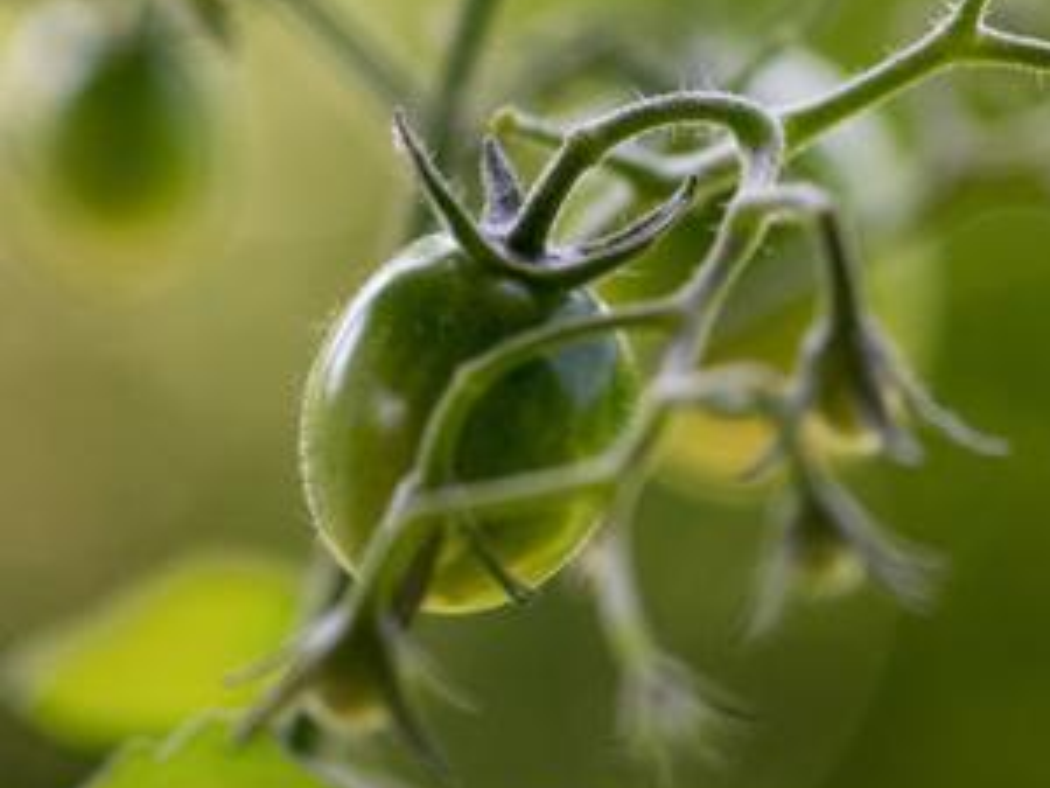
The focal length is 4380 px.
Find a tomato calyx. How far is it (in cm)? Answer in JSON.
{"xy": [509, 211], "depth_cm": 30.0}
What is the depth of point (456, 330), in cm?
29.6
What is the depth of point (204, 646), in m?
0.440
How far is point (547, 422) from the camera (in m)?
0.296
